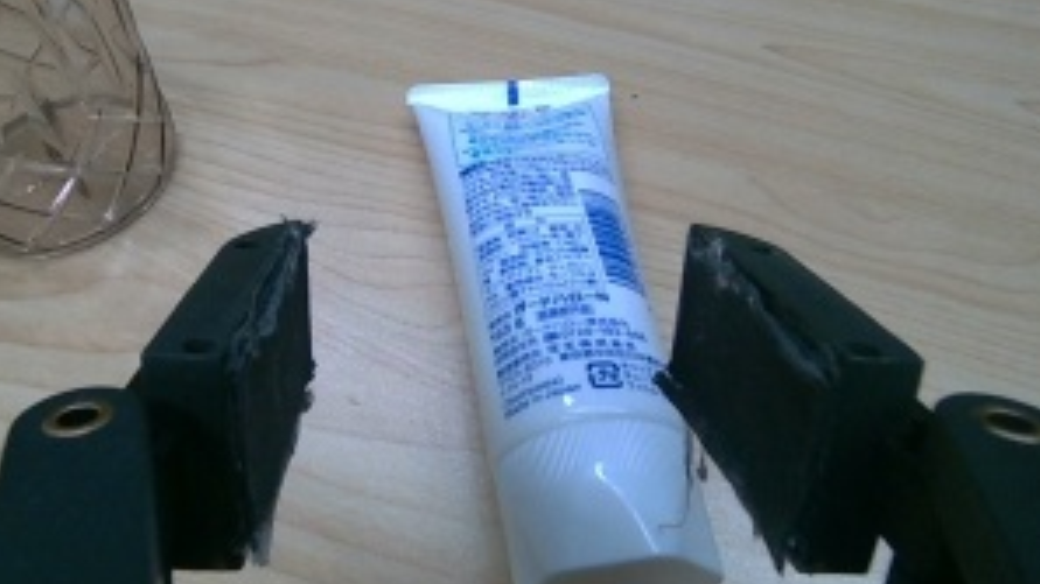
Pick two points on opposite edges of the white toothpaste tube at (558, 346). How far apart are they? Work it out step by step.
Actual size ~ 3.7 cm
Edge pixels: (474, 365), (652, 326)
Size in pixels = sqrt((652 - 474)**2 + (365 - 326)**2) = 182 px
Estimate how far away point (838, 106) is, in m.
0.24
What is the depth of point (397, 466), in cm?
17.5
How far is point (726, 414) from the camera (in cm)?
9.1
